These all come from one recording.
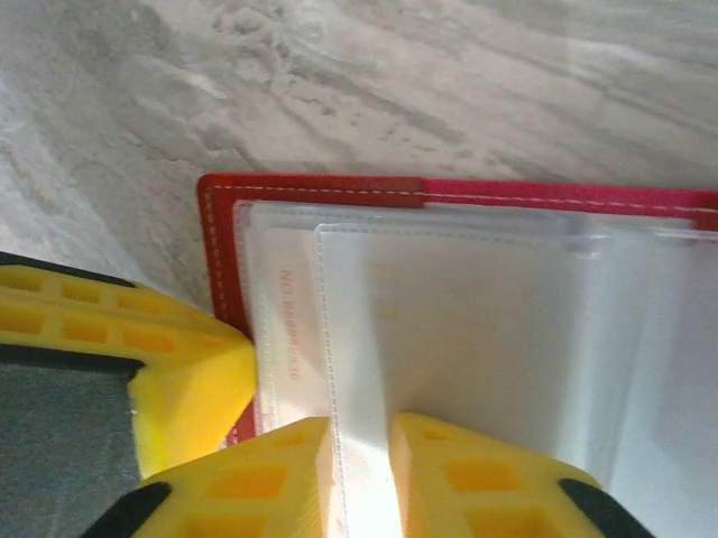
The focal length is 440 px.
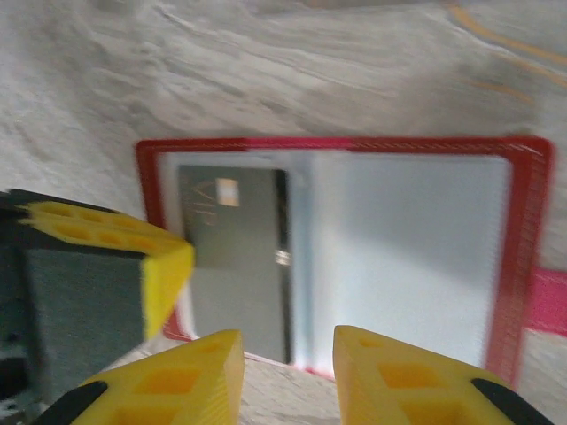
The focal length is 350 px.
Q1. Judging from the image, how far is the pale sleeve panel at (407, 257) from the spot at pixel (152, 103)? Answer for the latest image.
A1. A straight line from the pale sleeve panel at (407, 257) to the spot at pixel (152, 103) would be 12.9 centimeters long.

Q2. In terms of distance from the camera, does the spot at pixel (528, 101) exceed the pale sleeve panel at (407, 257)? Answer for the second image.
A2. No.

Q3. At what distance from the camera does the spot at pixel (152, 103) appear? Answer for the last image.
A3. The camera depth at the spot at pixel (152, 103) is 15.8 centimeters.

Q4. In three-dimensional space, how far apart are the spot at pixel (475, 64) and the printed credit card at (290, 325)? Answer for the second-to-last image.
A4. As the crow flies, the spot at pixel (475, 64) to the printed credit card at (290, 325) is 6.7 centimeters.

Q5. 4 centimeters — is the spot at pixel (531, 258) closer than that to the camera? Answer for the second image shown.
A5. No.

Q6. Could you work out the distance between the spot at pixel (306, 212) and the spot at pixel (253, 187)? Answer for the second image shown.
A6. The 3D distance between the spot at pixel (306, 212) and the spot at pixel (253, 187) comes to 2.3 centimeters.

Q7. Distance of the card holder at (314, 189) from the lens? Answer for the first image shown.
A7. Measured from the camera, the card holder at (314, 189) is 9.5 centimeters away.

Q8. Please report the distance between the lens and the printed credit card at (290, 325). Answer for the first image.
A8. Looking through the camera, the printed credit card at (290, 325) is about 10.3 centimeters away.

